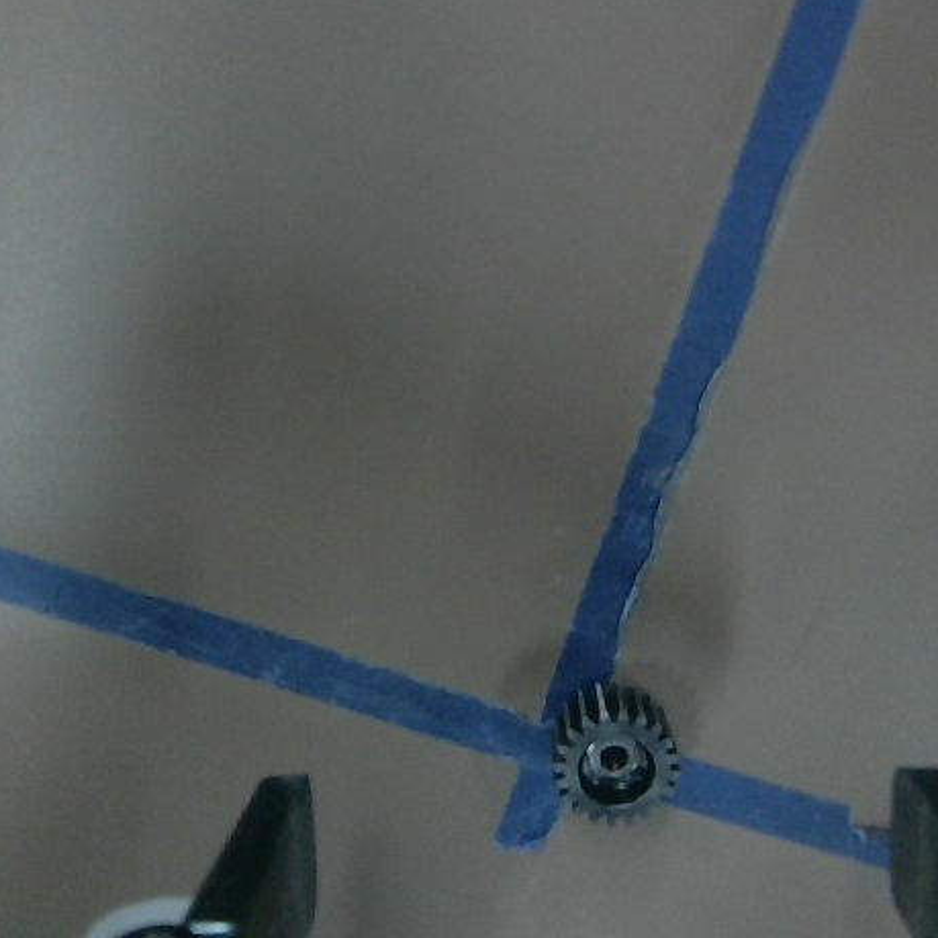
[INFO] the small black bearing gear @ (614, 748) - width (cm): 2
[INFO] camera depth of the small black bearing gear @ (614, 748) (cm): 17
